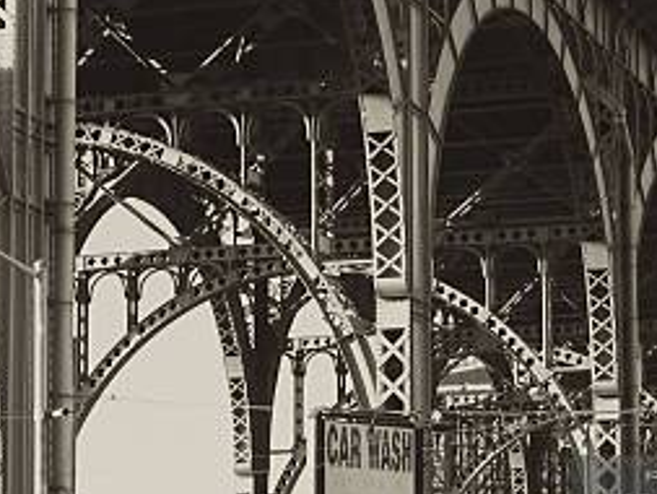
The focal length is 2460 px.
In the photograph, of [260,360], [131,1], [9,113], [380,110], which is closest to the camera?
[9,113]

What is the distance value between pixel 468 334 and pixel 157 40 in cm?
2148

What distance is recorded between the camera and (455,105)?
49662 mm

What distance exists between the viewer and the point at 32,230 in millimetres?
28813

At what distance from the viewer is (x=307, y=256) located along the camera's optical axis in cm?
4101

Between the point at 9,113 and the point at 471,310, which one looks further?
the point at 471,310

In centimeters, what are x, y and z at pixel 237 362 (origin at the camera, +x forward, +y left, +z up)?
(6221, 229, -292)

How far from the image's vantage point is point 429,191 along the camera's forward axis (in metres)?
38.7

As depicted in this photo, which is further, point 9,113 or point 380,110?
point 380,110

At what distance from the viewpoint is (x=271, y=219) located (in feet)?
136

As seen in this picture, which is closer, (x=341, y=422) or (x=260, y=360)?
(x=341, y=422)

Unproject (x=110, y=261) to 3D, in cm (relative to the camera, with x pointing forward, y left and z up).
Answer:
(5445, 480, -32)

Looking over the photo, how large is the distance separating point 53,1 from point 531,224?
23479 mm

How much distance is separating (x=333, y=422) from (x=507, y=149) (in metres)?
21.9

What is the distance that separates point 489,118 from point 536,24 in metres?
6.90

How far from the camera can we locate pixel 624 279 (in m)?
49.3

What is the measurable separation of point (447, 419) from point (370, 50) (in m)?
25.1

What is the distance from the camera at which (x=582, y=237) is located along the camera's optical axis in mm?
48965

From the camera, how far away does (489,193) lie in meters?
52.8

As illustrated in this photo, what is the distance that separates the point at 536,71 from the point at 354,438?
1645cm

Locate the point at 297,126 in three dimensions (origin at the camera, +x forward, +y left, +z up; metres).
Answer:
(51.63, 0.65, 2.52)

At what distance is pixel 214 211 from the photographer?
177 feet

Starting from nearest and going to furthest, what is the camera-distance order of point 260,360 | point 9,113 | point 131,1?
point 9,113 → point 131,1 → point 260,360
